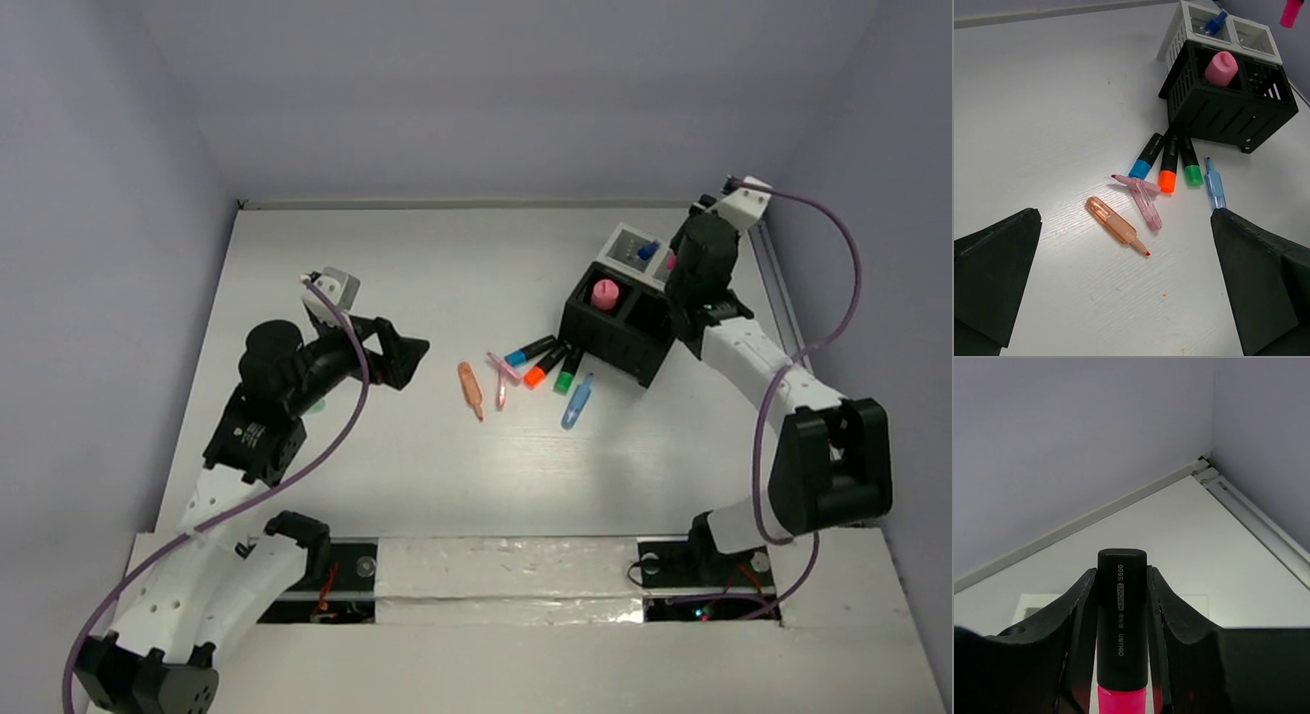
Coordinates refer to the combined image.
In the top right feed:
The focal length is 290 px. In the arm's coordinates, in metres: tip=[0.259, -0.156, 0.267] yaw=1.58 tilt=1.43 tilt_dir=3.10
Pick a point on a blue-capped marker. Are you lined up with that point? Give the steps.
Blue-capped marker: pixel (1148, 155)
Going straight down, the gripper lands at: (1074, 295)
Gap right in the picture: about 0.098 m
Gap up in the picture: about 0.219 m
Picture right, in the arm's axes = (cos(yaw), sin(yaw)) = (cos(1.58), sin(1.58)) = (-0.009, 1.000)
Picture up, in the arm's axes = (-sin(yaw), cos(yaw)) = (-1.000, -0.009)
Move = gap right * picture right + gap up * picture up = 0.098 * (-0.009, 1.000) + 0.219 * (-1.000, -0.009) = (-0.220, 0.096) m
Target = tip + move = (0.259, -0.156) + (-0.220, 0.096) = (0.039, -0.060) m
Distance to move = sqrt((-0.220)^2 + 0.096^2) = 0.240 m
Lined up (within 0.02 m)? 0.240 >= 0.02, so no
